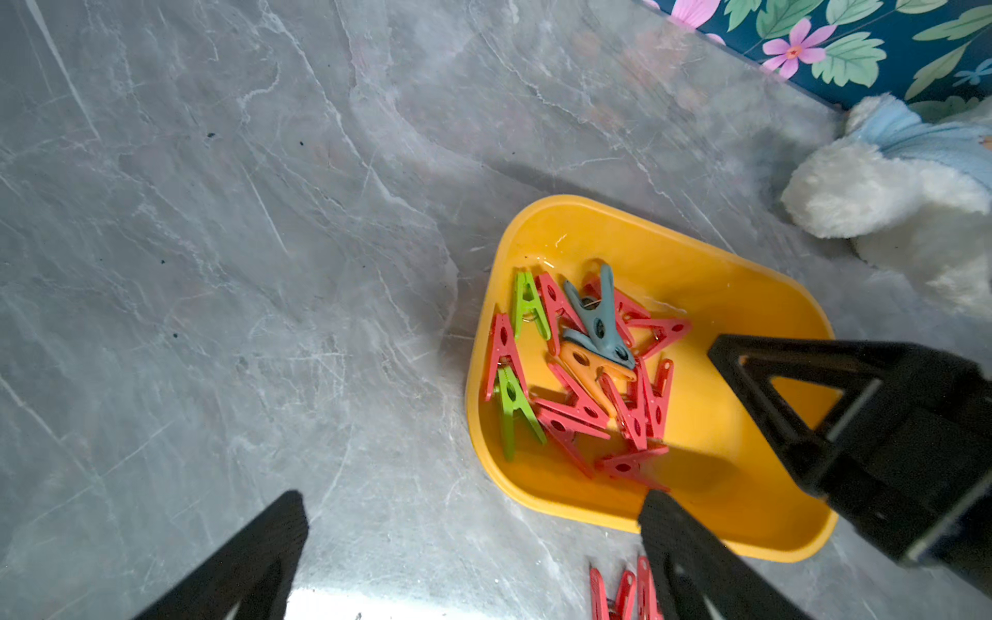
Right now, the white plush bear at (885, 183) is 0.38 meters from the gripper tips.
